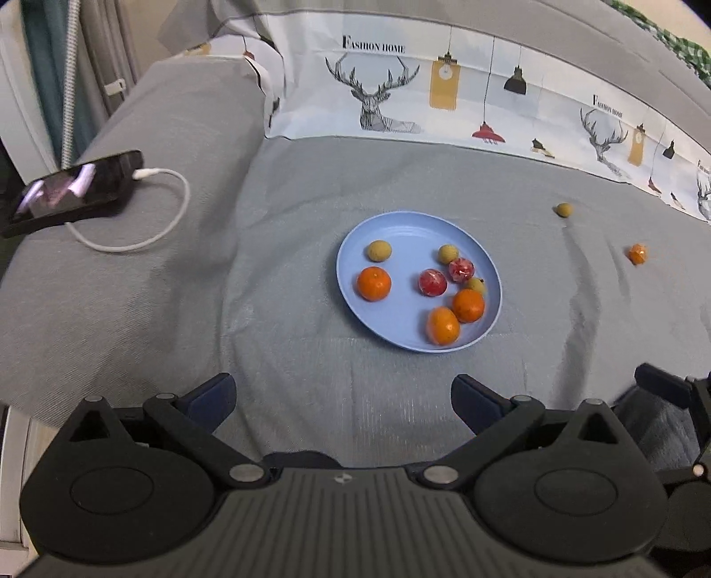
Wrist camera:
[request] Camera distance of the tangerine at <374, 283>?
[reply] 351 millimetres
[request] I'm checking: the plate at <356, 249> further than 200 millimetres from the camera? Answer yes or no.
[reply] yes
[request] Which is at a greater distance from the camera, the printed sheet at <445, 94> or the phone at <76, 191>?
[reply] the printed sheet
[request] How far is point <288, 346> from me, looking through this camera?
[reply] 330 millimetres
[request] Please tell me the depth of point <125, 352> as seen from the camera.
[reply] 183 millimetres
